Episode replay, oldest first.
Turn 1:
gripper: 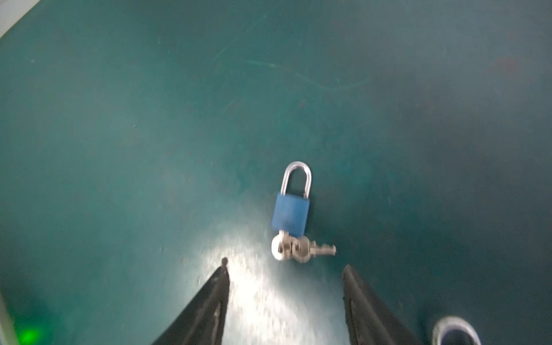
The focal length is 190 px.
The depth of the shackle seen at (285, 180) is 14.8 cm.
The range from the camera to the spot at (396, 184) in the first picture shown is 13.9 cm.
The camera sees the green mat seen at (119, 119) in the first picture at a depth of 18.1 cm.
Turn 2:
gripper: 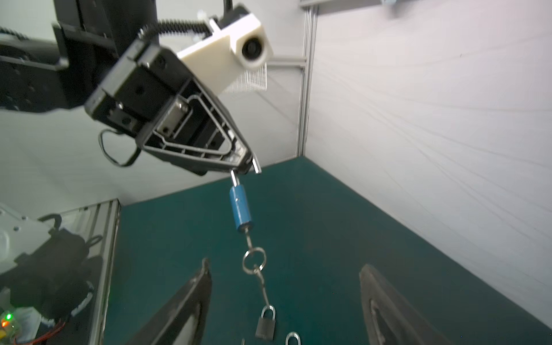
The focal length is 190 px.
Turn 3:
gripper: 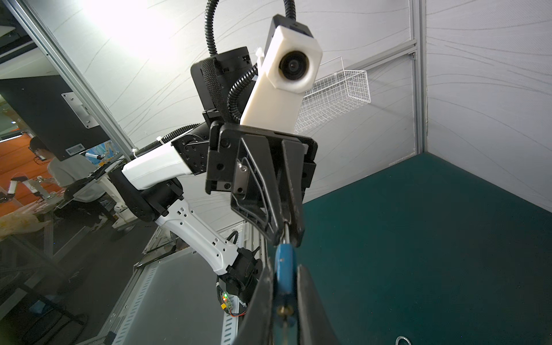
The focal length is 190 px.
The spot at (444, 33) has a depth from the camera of 57.5 cm.
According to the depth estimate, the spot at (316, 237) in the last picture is 64.4 cm from the camera.
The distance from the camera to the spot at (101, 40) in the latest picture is 53.8 cm.
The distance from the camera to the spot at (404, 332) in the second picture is 5.9 cm.
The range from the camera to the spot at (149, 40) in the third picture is 55.4 cm.
